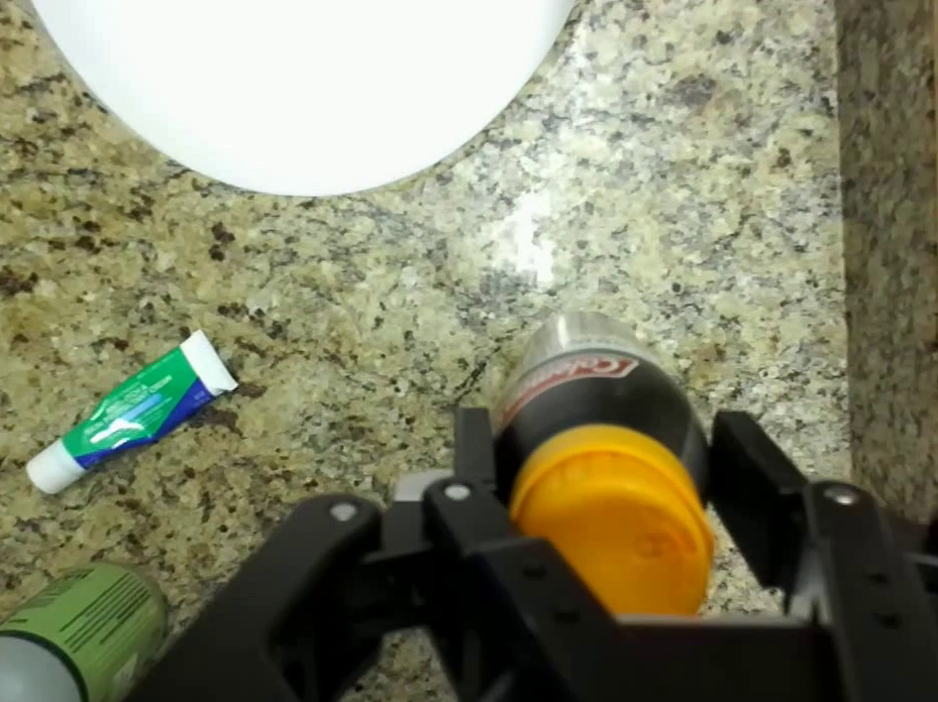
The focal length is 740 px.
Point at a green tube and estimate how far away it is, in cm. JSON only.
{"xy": [131, 415], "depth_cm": 39.8}
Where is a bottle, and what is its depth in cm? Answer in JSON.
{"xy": [597, 403], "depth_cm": 15.0}
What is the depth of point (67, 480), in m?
0.40
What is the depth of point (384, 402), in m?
0.41
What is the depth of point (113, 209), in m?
0.41
